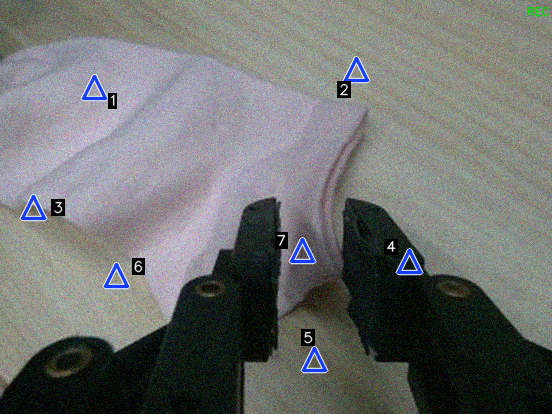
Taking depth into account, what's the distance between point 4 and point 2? Around 0.098 metres, point to point.
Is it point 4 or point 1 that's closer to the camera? Point 4 is nearer the lens.
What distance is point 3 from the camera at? Roughly 0.141 metres from the viewpoint.
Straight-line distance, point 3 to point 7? ~0.106 metres
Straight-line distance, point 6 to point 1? They're about 0.071 metres apart.
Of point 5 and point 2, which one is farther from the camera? That's point 2.
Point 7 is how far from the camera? Its depth is about 0.101 metres.
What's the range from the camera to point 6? I'd say 0.129 metres.
